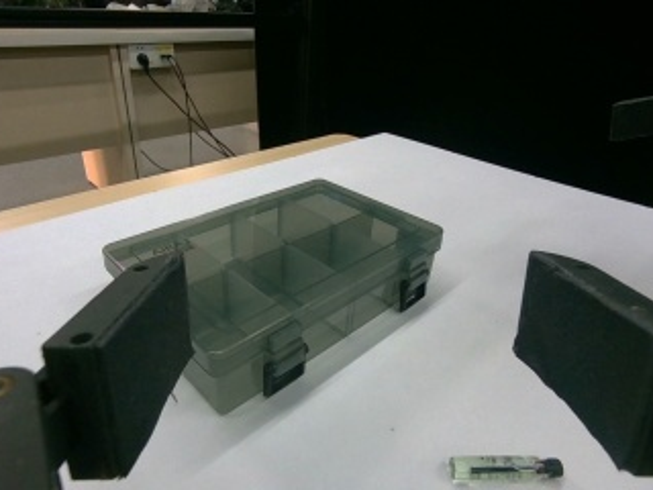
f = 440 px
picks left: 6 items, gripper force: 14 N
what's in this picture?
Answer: A translucent grey-green compartment box with two black latches and a small clear vial with a black cap, seen between two black gripper fingers.
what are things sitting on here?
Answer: They're on a table with a white top.
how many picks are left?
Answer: 6 items
I need the actual distance from the vial seen at (x=505, y=466) to the spot at (x=72, y=123), not the on-screen one. Report lengths in cm. A rough figure will do. Don't use digits.
Answer: one hundred seventy-six centimetres
